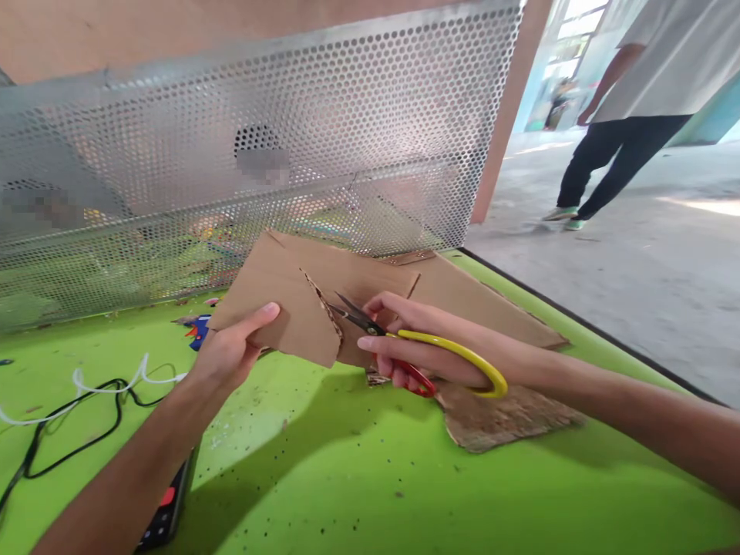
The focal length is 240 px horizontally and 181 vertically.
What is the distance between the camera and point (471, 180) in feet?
1.77

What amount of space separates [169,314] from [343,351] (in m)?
0.56

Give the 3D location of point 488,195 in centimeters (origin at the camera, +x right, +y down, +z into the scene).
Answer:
(103.0, -97.7, 244.1)

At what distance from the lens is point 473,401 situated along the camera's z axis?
331 mm

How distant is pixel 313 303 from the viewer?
0.795ft

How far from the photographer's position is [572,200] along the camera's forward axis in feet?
7.31

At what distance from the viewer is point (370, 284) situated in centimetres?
26.2

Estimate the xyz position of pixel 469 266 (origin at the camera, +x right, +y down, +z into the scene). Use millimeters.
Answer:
(214, -30, 595)

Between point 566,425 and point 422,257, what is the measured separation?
0.43 m

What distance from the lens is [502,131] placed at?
185.9cm

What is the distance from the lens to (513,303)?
0.47m

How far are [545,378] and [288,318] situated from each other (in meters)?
0.21

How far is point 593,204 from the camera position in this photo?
2.17 metres

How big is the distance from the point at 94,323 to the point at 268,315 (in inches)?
27.22

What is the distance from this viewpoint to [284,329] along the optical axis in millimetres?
234

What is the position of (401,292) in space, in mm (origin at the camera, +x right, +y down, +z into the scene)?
(31, 21, 269)
